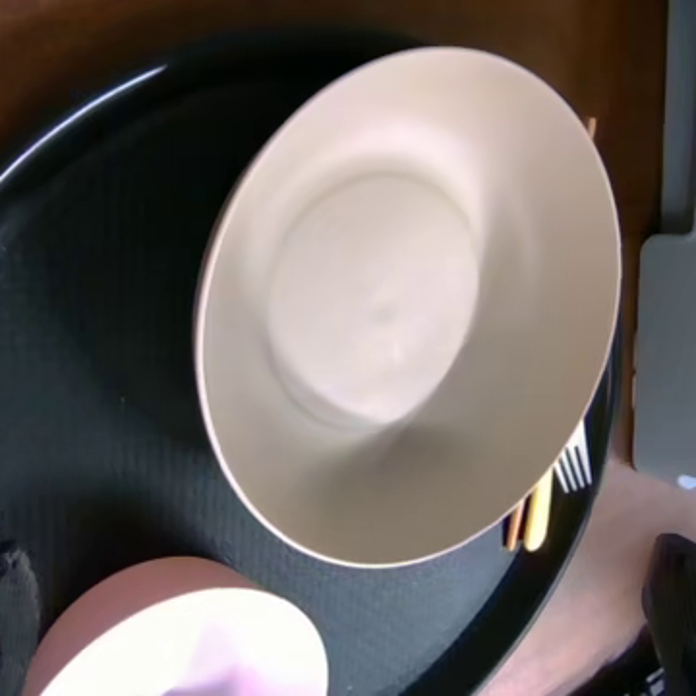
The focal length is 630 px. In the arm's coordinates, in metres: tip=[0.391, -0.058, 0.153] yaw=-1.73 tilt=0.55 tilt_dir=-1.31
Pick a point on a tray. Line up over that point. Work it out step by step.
Tray: pixel (20, 437)
Spot straight below the gripper: (126, 344)
Error right in the picture ~ -0.039 m
Error up in the picture ~ -0.031 m
Picture right, in the arm's axes = (cos(yaw), sin(yaw)) = (cos(-1.73), sin(-1.73)) = (-0.159, -0.987)
Picture up, in the arm's axes = (-sin(yaw), cos(yaw)) = (0.987, -0.159)
Move = error right * picture right + error up * picture up = -0.039 * (-0.159, -0.987) + (-0.031) * (0.987, -0.159) = (-0.024, 0.043) m
New position = tip + move = (0.391, -0.058) + (-0.024, 0.043) = (0.367, -0.015) m
Distance to move = sqrt((-0.024)**2 + 0.043**2) = 0.049 m
Lined up to begin with (within 0.02 m)? 0.049 >= 0.02, so no
